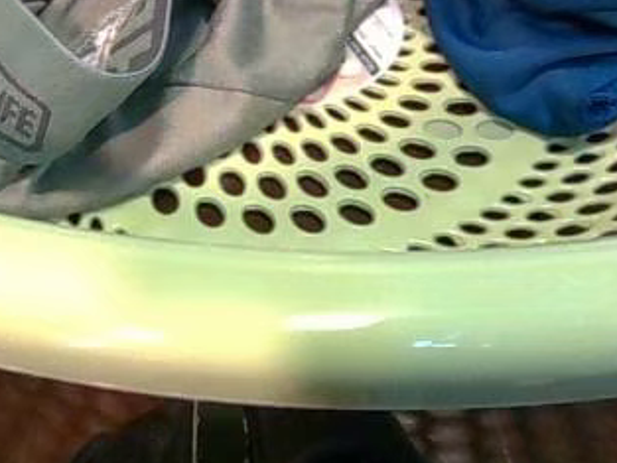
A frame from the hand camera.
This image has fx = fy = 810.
Which is the closer of the two, the point at (x=452, y=103) or the grey fabric waistband at (x=8, y=107)? the grey fabric waistband at (x=8, y=107)
Find the depth of the point at (x=336, y=318). 6.4 cm
please estimate depth for the point at (x=144, y=227) 18.9 cm
